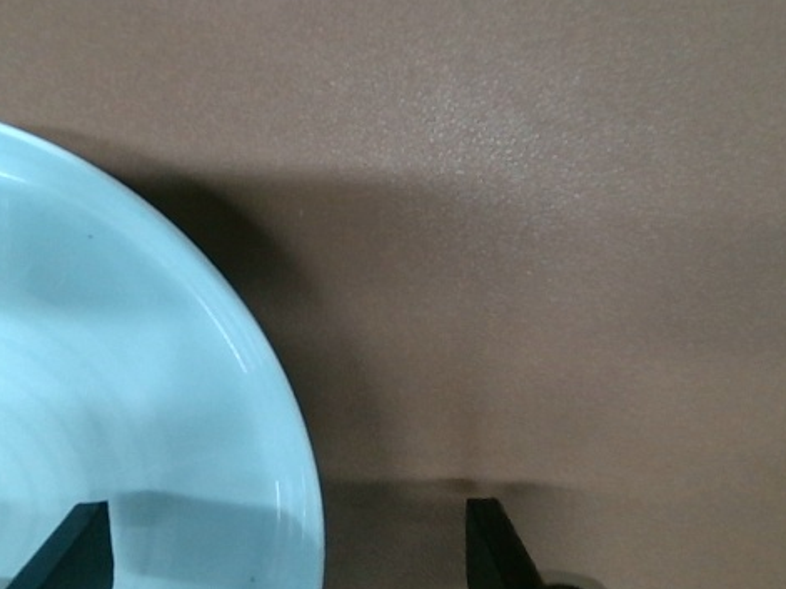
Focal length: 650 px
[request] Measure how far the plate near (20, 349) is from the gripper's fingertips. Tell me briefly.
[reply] Estimated at 0.077 meters.
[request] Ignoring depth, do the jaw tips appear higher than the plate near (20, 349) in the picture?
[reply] No.
